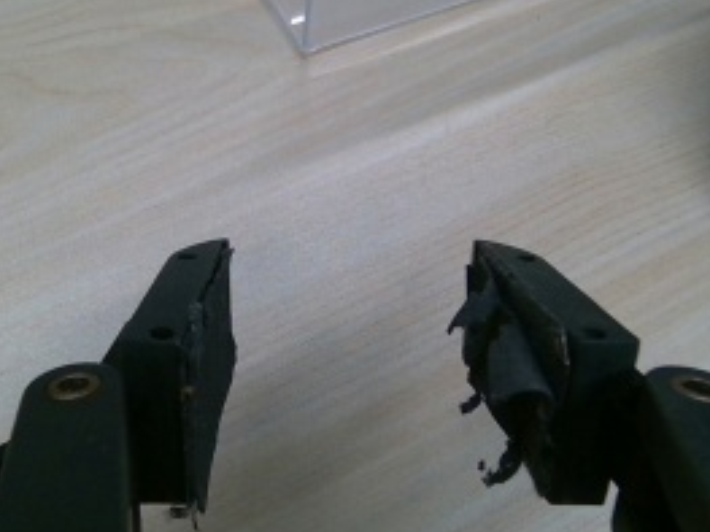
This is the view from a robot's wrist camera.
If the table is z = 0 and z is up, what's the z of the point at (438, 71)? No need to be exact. Relative to the table, the height of the point at (438, 71) is 0.00m.
